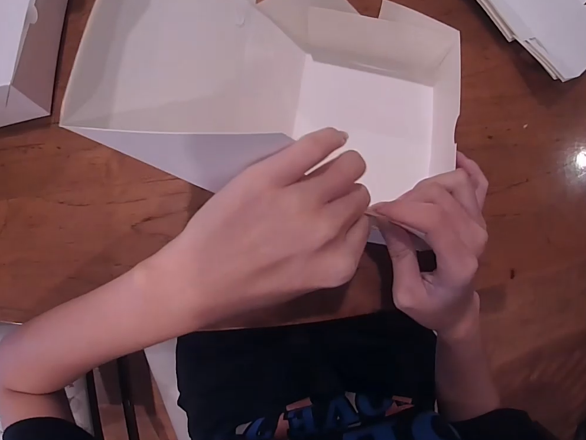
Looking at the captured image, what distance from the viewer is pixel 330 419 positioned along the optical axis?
328 mm

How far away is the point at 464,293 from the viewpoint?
0.21 metres

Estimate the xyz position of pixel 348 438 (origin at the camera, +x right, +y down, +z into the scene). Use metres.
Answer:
(0.057, 0.190, 0.277)

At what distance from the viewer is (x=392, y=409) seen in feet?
1.06

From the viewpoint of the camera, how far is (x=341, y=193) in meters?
0.17

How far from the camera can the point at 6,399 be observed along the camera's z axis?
0.668 feet

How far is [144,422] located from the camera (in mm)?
912

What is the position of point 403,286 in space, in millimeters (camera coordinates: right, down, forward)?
(72, 43, 227)

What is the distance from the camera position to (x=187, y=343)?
0.49 meters

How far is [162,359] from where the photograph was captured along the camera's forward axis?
524 mm

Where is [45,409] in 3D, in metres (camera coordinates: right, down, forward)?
(-0.183, 0.159, 0.212)

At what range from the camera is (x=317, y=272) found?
0.17 m
